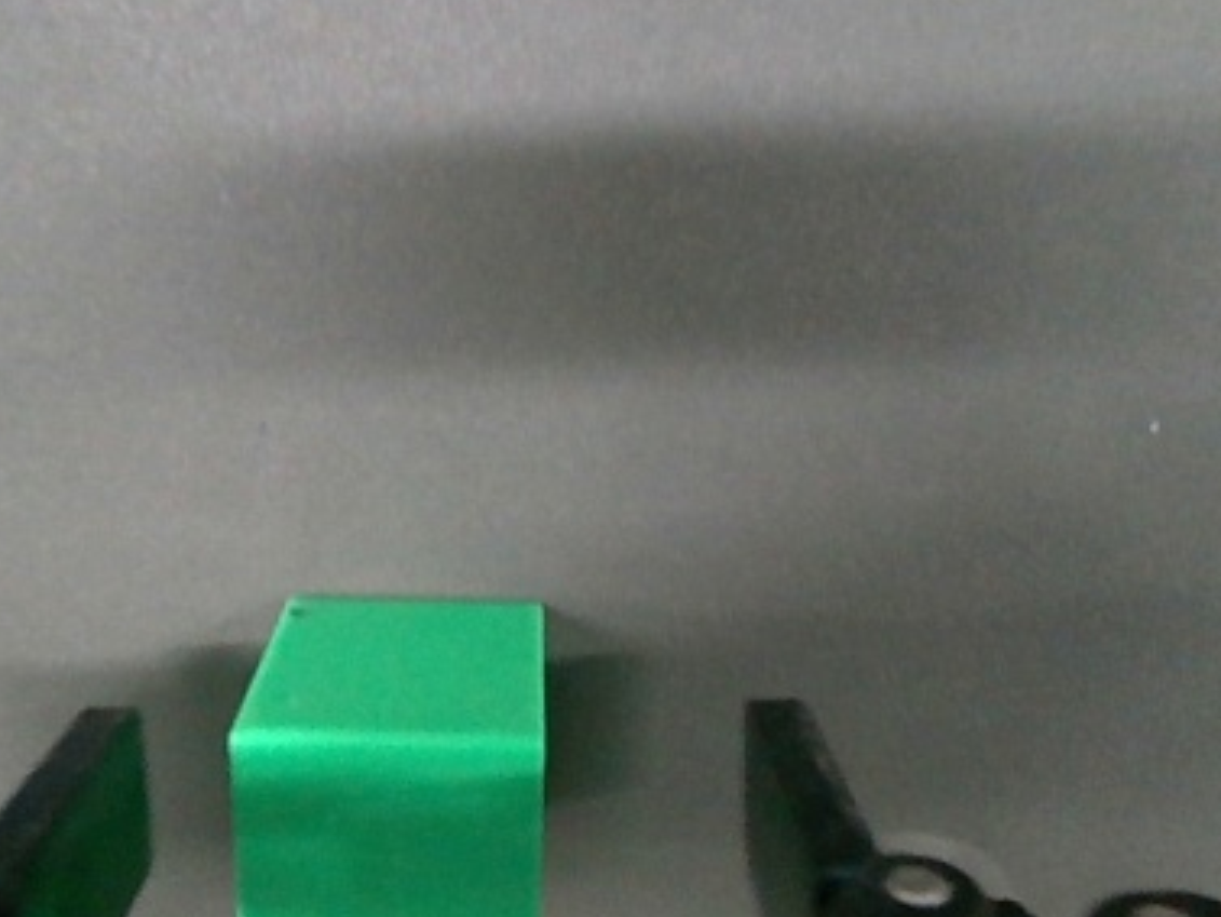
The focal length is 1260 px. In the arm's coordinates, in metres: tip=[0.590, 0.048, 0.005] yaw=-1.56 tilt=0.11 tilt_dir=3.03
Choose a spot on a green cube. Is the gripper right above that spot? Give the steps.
Green cube: at (390, 801)
Where the gripper would land: (449, 806)
Offset right in the picture ≈ -0.005 m
Offset up in the picture ≈ 0.015 m
Picture right, in the arm's axes = (cos(yaw), sin(yaw)) = (cos(-1.56), sin(-1.56)) = (0.011, -1.000)
Picture up, in the arm's axes = (-sin(yaw), cos(yaw)) = (1.000, 0.011)
Move = offset right × picture right + offset up × picture up = -0.005 × (0.011, -1.000) + 0.015 × (1.000, 0.011) = (0.015, 0.005) m
Target = tip + move = (0.590, 0.048) + (0.015, 0.005) = (0.605, 0.053) m
Distance to move = √(0.015² + 0.005²) = 0.016 m
Lined up (within 0.02 m)? 0.016 < 0.02, so yes
